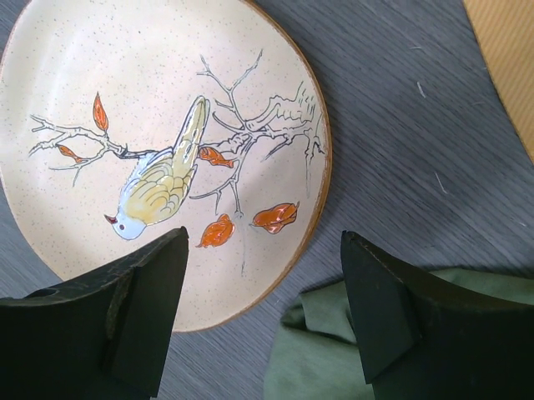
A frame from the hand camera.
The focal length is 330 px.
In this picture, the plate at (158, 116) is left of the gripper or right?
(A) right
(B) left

(B) left

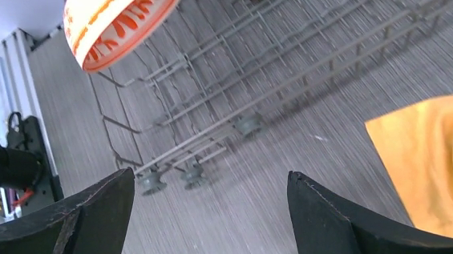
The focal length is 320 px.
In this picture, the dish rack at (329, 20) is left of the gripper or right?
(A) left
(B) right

(B) right

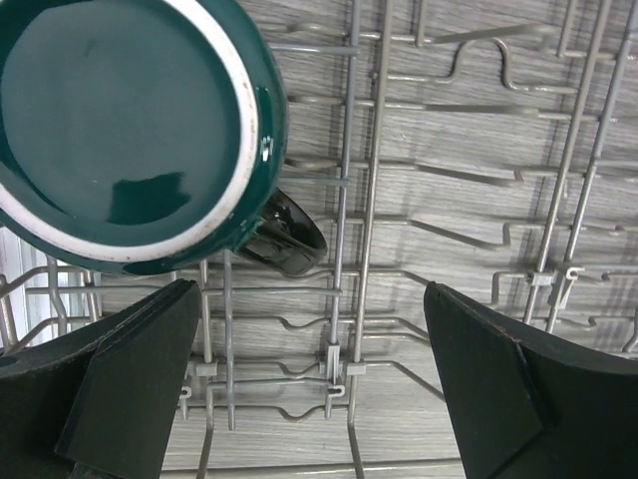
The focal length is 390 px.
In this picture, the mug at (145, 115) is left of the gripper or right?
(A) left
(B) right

(A) left

